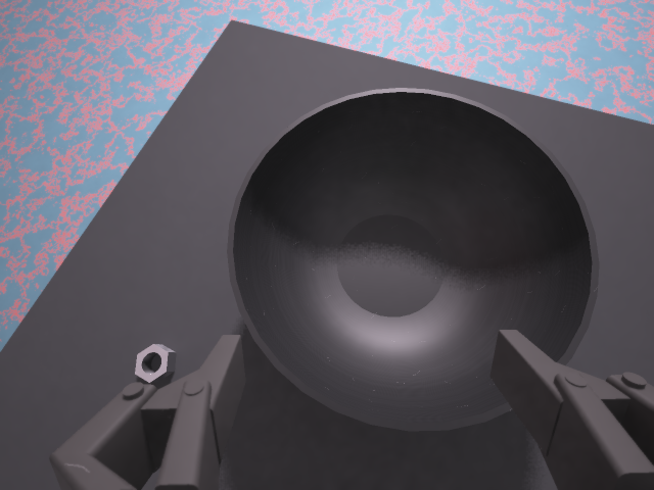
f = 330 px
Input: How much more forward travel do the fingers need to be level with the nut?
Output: 7.7 cm
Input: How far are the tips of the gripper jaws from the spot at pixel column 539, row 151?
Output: 14.0 cm
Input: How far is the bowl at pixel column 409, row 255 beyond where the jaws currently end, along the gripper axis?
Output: 10.7 cm
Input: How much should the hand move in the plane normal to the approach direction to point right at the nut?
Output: left 12.4 cm; down 6.1 cm
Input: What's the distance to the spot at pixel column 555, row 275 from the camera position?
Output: 16.5 cm
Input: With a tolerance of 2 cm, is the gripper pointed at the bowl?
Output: no
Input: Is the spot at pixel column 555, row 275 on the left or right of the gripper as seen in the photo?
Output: right
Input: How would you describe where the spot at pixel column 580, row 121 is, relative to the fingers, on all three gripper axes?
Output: right 17.9 cm; up 7.9 cm; forward 16.5 cm
